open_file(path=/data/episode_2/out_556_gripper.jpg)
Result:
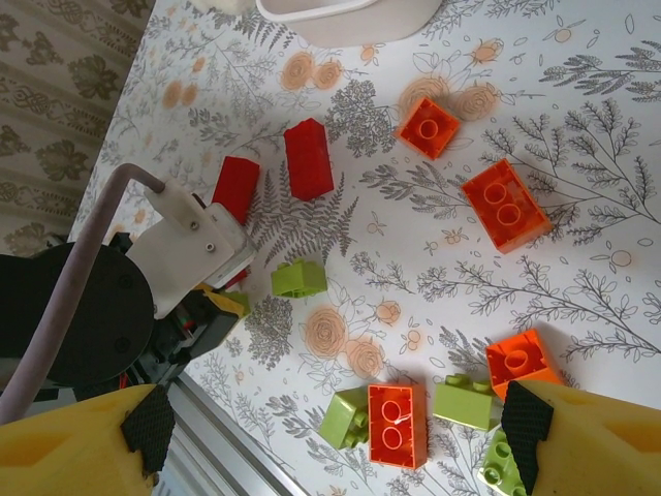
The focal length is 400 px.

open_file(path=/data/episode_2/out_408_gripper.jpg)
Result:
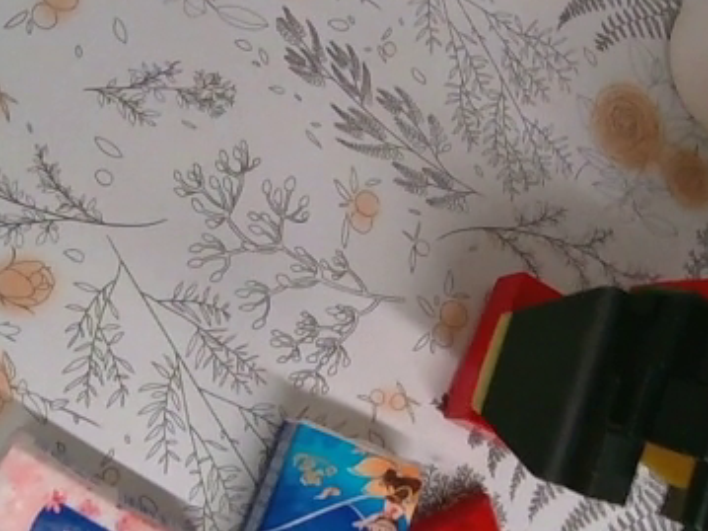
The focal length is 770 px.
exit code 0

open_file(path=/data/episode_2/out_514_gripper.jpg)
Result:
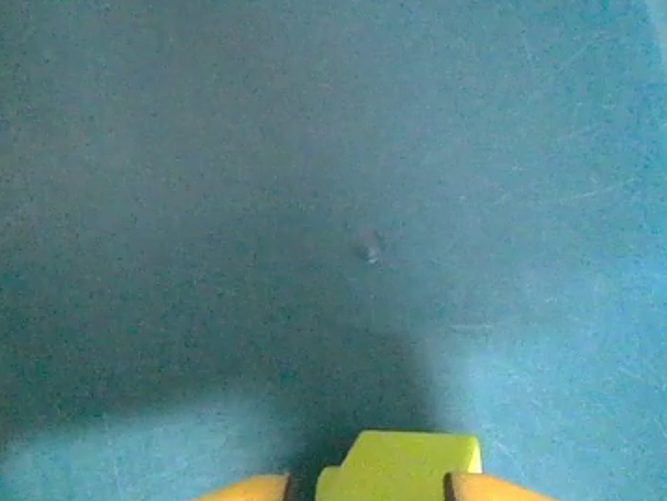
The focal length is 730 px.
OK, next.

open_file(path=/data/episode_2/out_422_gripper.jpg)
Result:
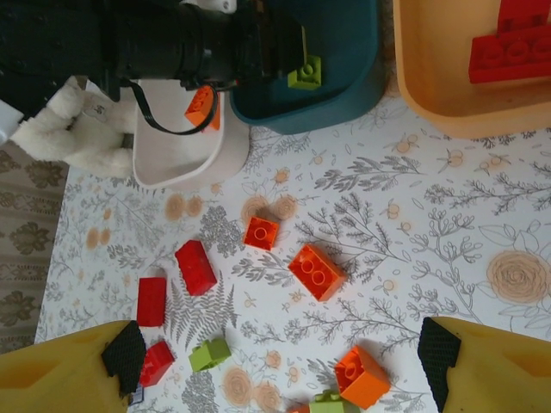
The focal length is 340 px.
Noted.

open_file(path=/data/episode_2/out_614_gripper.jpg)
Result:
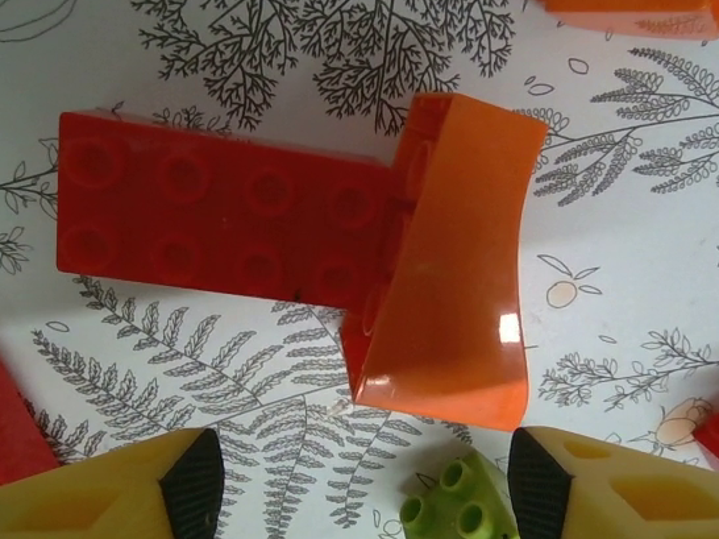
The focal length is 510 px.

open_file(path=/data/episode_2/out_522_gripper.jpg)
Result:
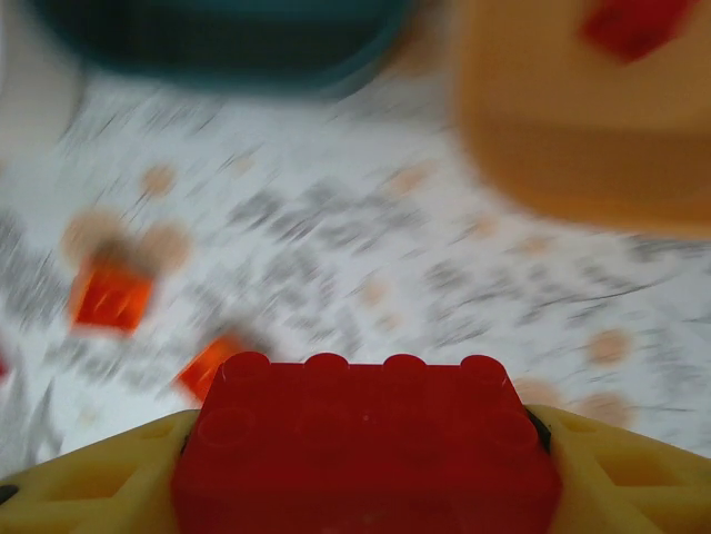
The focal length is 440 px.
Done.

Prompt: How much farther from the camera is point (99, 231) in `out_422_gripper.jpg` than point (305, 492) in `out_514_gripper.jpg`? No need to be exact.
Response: 463 millimetres

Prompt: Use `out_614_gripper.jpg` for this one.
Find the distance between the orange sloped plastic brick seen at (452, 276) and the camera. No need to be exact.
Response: Approx. 99 millimetres

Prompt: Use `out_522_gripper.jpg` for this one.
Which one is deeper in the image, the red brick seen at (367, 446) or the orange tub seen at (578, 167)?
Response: The orange tub

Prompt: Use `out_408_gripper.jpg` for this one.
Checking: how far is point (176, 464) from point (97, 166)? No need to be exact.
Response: Approx. 111 millimetres

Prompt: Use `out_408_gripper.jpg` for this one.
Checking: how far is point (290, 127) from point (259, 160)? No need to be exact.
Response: Approx. 19 millimetres

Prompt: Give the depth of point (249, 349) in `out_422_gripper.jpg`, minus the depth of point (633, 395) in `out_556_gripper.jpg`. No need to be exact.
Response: 161 millimetres

